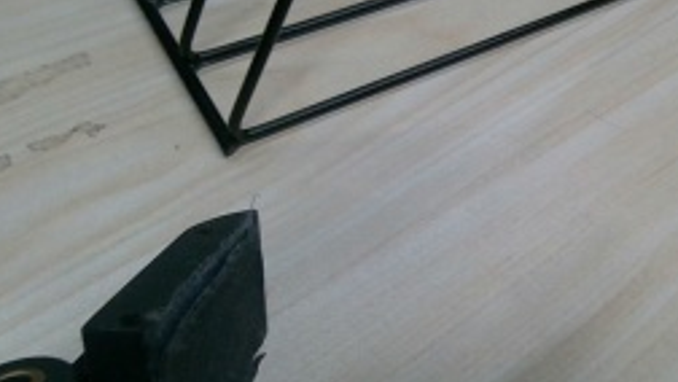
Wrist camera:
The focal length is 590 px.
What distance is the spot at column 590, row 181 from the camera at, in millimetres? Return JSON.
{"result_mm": 164}

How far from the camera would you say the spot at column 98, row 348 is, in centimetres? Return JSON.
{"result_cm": 6.7}

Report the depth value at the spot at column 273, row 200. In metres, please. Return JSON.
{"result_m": 0.159}

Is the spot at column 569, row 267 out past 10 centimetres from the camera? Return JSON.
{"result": true}

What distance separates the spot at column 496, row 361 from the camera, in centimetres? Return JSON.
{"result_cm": 13.5}

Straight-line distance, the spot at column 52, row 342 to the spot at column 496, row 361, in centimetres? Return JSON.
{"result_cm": 10.1}

